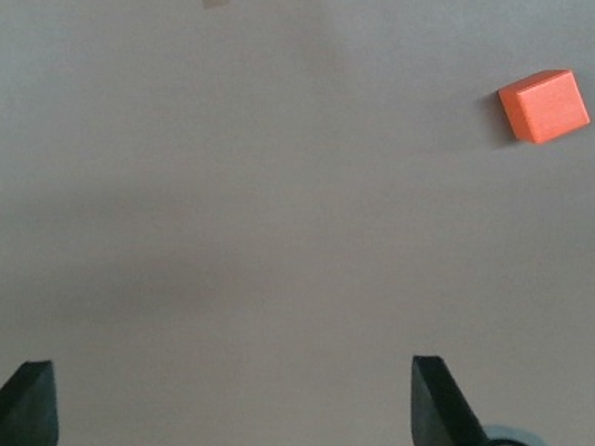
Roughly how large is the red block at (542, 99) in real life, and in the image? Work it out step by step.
Physical span ≈ 5.5 cm
Opposite edges: (533, 76), (557, 137)
Span in pixels = sqrt((557 - 533)^2 + (137 - 76)^2) = 66 px
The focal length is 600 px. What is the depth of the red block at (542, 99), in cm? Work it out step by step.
Distance = focal length * physical span / span in pixels = 600 * 5.5 / 66 = 50.0 cm
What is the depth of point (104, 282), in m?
0.58
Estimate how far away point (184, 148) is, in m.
0.56
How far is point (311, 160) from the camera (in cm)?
55.8
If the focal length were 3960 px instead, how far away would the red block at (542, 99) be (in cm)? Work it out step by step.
Distance = focal length * physical span / span in pixels = 3960 * 5.5 / 66 = 330.0 cm
